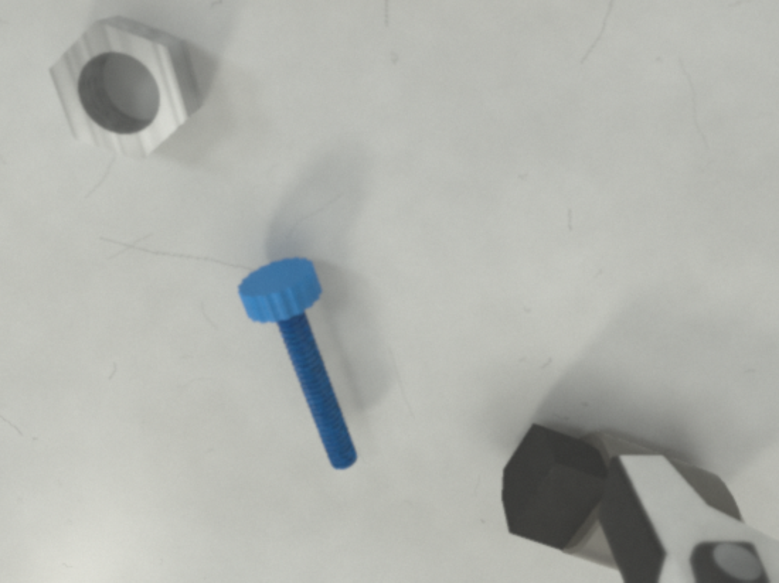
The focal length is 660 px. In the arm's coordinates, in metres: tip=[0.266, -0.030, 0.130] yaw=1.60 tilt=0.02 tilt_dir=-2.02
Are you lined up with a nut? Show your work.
Nut: at (95, 102)
Spot straight below the gripper: (315, 320)
Error right in the image ≈ -0.036 m
Error up in the image ≈ 0.043 m
Image right, in the arm's axes = (cos(yaw), sin(yaw)) = (cos(1.60), sin(1.60)) = (-0.029, 1.000)
Image up, in the arm's axes = (-sin(yaw), cos(yaw)) = (-1.000, -0.029)
Move = error right × image right + error up × image up = -0.036 × (-0.029, 1.000) + 0.043 × (-1.000, -0.029) = (-0.042, -0.037) m
Goal = tip + move = (0.266, -0.030) + (-0.042, -0.037) = (0.224, -0.067) m
Length of the move = √((-0.042)² + (-0.037)²) = 0.056 m
Lined up (within 0.02 m)? 0.056 ≥ 0.02, so no
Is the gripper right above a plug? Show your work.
Plug: at (572, 486)
Spot straight below the gripper: (315, 320)
Error right in the image ≈ 0.049 m
Error up in the image ≈ -0.024 m
Image right, in the arm's axes = (cos(yaw), sin(yaw)) = (cos(1.60), sin(1.60)) = (-0.029, 1.000)
Image up, in the arm's axes = (-sin(yaw), cos(yaw)) = (-1.000, -0.029)
Move = error right × image right + error up × image up = 0.049 × (-0.029, 1.000) + (-0.024) × (-1.000, -0.029) = (0.023, 0.050) m
Goal = tip + move = (0.266, -0.030) + (0.023, 0.050) = (0.289, 0.020) m
Length of the move = √(0.023² + 0.050²) = 0.055 m
Lined up (within 0.02 m)? 0.055 ≥ 0.02, so no
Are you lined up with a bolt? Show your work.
Bolt: at (283, 302)
Spot straight below the gripper: (315, 320)
Error right in the image ≈ -0.005 m
Error up in the image ≈ 0.011 m
Image right, in the arm's axes = (cos(yaw), sin(yaw)) = (cos(1.60), sin(1.60)) = (-0.029, 1.000)
Image up, in the arm's axes = (-sin(yaw), cos(yaw)) = (-1.000, -0.029)
Move = error right × image right + error up × image up = -0.005 × (-0.029, 1.000) + 0.011 × (-1.000, -0.029) = (-0.011, -0.005) m
Goal = tip + move = (0.266, -0.030) + (-0.011, -0.005) = (0.255, -0.035) m
Length of the move = √((-0.011)² + (-0.005)²) = 0.012 m
Lined up (within 0.02 m)? 0.012 < 0.02, so yes
